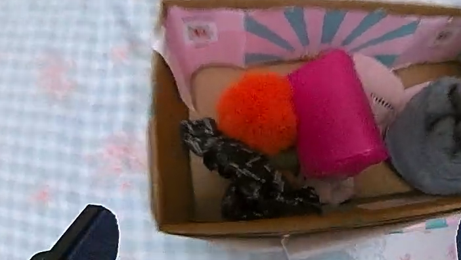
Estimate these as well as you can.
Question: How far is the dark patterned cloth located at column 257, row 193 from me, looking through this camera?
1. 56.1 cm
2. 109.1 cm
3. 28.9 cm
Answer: 3.

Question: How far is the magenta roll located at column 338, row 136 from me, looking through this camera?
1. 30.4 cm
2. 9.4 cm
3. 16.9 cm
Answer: 1.

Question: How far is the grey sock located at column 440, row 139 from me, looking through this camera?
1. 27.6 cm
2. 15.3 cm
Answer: 1.

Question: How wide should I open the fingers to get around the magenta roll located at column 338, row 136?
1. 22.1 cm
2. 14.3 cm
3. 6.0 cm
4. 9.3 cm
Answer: 3.

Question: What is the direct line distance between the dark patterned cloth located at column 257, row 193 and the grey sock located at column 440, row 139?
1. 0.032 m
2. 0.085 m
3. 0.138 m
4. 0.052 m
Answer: 3.

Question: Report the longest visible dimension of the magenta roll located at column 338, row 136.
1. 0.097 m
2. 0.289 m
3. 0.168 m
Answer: 1.

